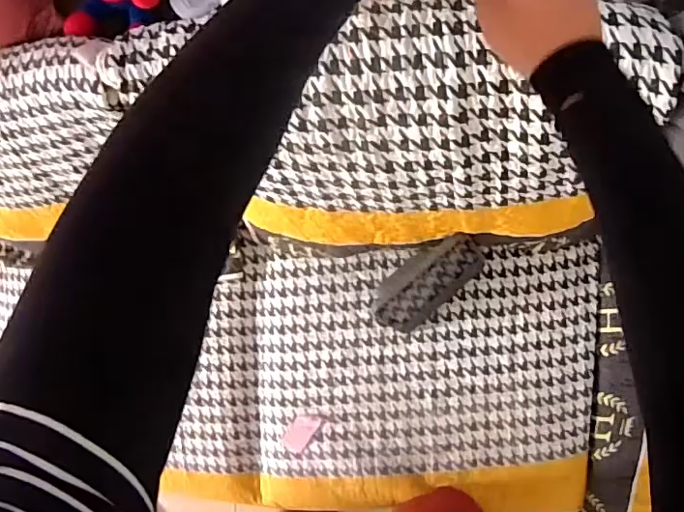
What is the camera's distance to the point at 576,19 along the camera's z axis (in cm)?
34.7

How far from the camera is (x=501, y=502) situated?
0.97 metres

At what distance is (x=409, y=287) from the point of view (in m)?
0.99

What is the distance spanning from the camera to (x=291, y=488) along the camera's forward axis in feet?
3.34

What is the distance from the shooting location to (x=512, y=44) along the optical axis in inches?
14.52

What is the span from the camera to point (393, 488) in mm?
964

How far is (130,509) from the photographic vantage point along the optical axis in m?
0.22
